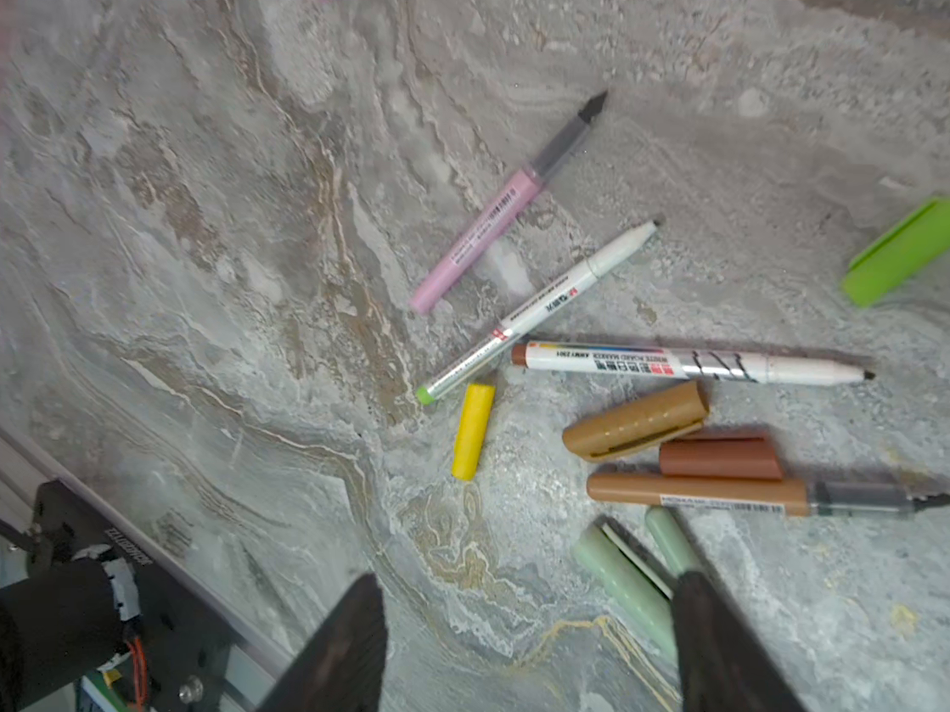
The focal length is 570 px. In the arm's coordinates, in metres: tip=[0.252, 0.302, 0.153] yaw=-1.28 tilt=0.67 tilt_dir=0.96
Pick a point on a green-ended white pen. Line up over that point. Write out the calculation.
Green-ended white pen: pixel (568, 287)
Going straight down, the gripper lands at: (678, 437)
Gap right in the image: about -0.042 m
Gap up in the image: about 0.053 m
Image right, in the arm's axes = (cos(yaw), sin(yaw)) = (cos(-1.28), sin(-1.28)) = (0.287, -0.958)
Image up, in the arm's axes = (-sin(yaw), cos(yaw)) = (0.958, 0.287)
Move = gap right * image right + gap up * image up = -0.042 * (0.287, -0.958) + 0.053 * (0.958, 0.287) = (0.039, 0.055) m
Goal = tip + move = (0.252, 0.302) + (0.039, 0.055) = (0.291, 0.357) m
Distance to move = sqrt(0.039^2 + 0.055^2) = 0.067 m
Lined up before moving (within 0.02 m)? 0.067 >= 0.02, so no
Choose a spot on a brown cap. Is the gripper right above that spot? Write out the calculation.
Brown cap: pixel (665, 414)
Going straight down, the gripper lands at: (678, 437)
Gap right in the image: about -0.004 m
Gap up in the image: about 0.008 m
Image right, in the arm's axes = (cos(yaw), sin(yaw)) = (cos(-1.28), sin(-1.28)) = (0.287, -0.958)
Image up, in the arm's axes = (-sin(yaw), cos(yaw)) = (0.958, 0.287)
Move = gap right * image right + gap up * image up = -0.004 * (0.287, -0.958) + 0.008 * (0.958, 0.287) = (0.007, 0.006) m
Goal = tip + move = (0.252, 0.302) + (0.007, 0.006) = (0.259, 0.308) m
Distance to move = sqrt(0.007^2 + 0.006^2) = 0.009 m
Lined up (within 0.02 m)? 0.009 < 0.02, so yes
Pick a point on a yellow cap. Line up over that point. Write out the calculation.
Yellow cap: pixel (478, 396)
Going straight down, the gripper lands at: (678, 437)
Gap right in the image: about -0.085 m
Gap up in the image: about 0.010 m
Image right, in the arm's axes = (cos(yaw), sin(yaw)) = (cos(-1.28), sin(-1.28)) = (0.287, -0.958)
Image up, in the arm's axes = (-sin(yaw), cos(yaw)) = (0.958, 0.287)
Move = gap right * image right + gap up * image up = -0.085 * (0.287, -0.958) + 0.010 * (0.958, 0.287) = (-0.015, 0.084) m
Goal = tip + move = (0.252, 0.302) + (-0.015, 0.084) = (0.237, 0.386) m
Distance to move = sqrt((-0.015)^2 + 0.084^2) = 0.085 m
Lined up before moving (within 0.02 m)? 0.085 >= 0.02, so no
